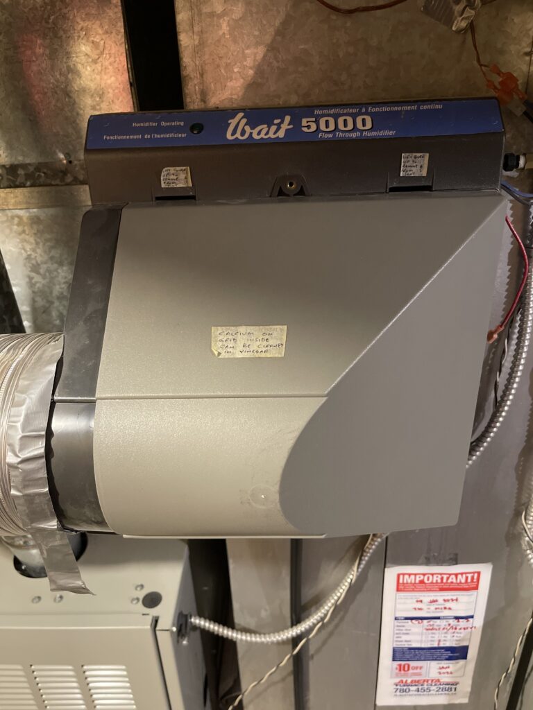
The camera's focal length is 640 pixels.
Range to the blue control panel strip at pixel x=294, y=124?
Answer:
51.3 centimeters
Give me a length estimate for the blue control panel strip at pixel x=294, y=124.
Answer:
33.0 centimeters
